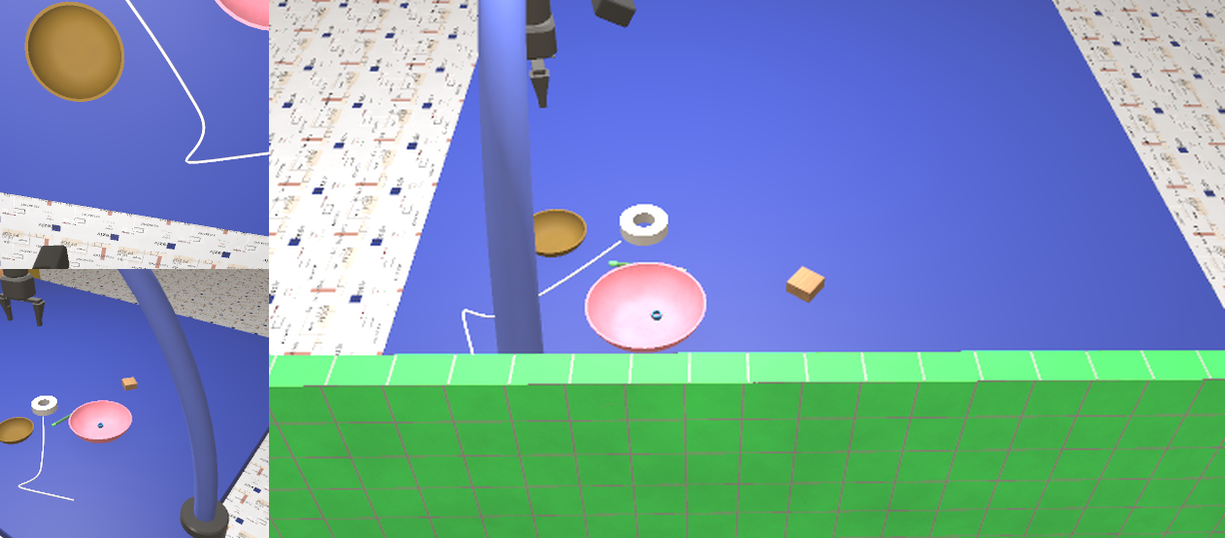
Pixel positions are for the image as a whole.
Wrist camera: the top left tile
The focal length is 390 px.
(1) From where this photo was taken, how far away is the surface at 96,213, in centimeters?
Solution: 123.0cm
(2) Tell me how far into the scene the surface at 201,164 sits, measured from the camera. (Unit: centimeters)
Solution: 44.6cm
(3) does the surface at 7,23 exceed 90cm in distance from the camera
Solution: no
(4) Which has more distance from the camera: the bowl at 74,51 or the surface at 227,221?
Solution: the surface at 227,221
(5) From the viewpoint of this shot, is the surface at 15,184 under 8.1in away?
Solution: no
